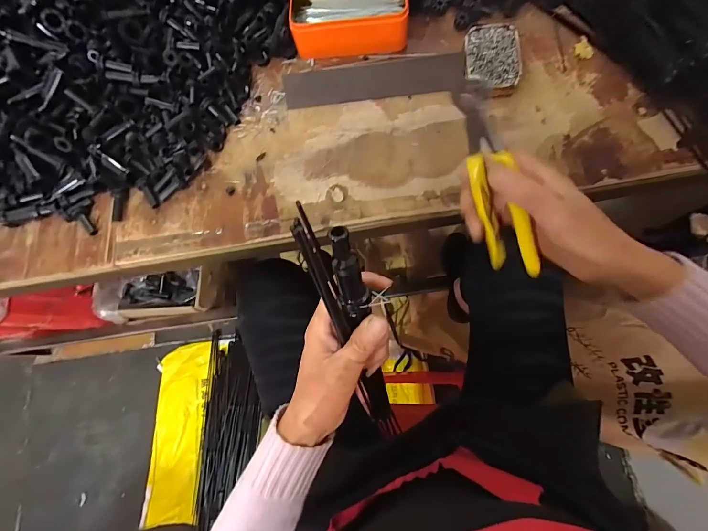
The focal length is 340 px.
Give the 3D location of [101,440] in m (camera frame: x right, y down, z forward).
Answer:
(-0.812, 0.565, 1.091)

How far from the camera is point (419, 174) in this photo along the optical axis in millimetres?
393

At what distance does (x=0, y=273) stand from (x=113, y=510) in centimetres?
99.6

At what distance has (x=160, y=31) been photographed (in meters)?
0.436

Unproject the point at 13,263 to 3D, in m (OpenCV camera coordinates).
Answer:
(-0.418, -0.003, 0.416)

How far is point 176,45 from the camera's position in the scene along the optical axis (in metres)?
0.424

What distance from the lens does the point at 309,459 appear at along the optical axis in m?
0.290

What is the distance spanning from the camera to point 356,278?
0.238 meters

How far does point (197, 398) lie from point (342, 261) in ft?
3.469

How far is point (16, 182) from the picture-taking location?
431mm

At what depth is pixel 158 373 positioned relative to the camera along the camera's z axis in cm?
110.2

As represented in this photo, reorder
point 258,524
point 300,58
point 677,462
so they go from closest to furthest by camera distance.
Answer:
point 258,524 < point 300,58 < point 677,462

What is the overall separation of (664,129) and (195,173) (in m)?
0.533

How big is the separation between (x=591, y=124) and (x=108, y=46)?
1.900 feet

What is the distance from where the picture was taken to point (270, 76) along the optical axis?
0.450 meters

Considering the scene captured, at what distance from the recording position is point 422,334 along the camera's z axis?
1009 mm

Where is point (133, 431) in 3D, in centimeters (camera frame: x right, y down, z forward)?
(-70.5, 53.0, 108.1)

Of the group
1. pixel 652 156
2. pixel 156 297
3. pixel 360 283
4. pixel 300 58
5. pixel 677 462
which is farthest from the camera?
pixel 156 297

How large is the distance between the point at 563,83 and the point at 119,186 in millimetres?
546

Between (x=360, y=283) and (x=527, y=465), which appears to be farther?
(x=527, y=465)

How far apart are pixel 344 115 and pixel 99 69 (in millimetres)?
297

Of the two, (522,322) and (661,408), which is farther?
(661,408)

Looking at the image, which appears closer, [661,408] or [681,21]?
[681,21]
